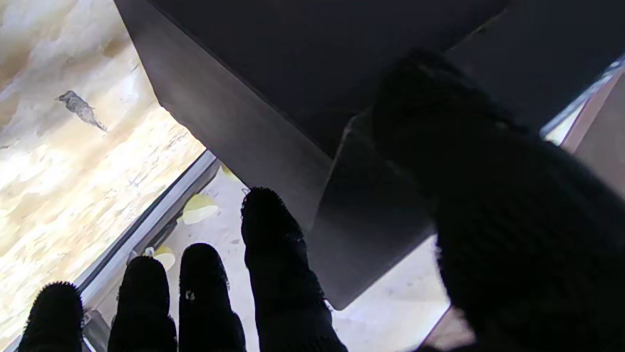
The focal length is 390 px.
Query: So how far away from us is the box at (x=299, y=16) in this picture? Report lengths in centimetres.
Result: 12.6 cm
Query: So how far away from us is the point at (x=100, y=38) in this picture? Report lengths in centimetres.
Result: 16.4 cm
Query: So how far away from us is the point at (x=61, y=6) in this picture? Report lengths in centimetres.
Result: 13.2 cm
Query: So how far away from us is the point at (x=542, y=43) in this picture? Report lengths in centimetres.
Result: 12.1 cm
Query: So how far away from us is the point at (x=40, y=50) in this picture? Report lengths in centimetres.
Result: 14.0 cm
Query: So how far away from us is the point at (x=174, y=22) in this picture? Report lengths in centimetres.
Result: 12.3 cm
